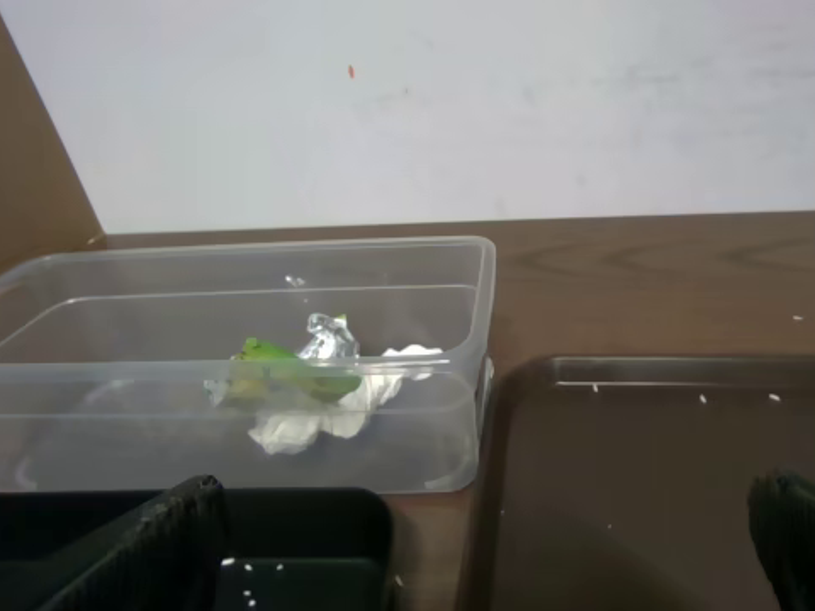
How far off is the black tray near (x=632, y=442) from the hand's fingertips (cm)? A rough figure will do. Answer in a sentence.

Distance from the claw tips to the black tray near (x=632, y=442) is estimated at 25 cm.

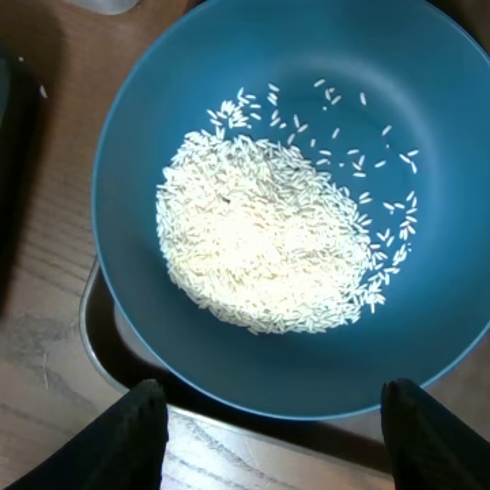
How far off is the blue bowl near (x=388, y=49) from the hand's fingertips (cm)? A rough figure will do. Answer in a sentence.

Distance from the claw tips to the blue bowl near (x=388, y=49) is estimated at 18 cm.

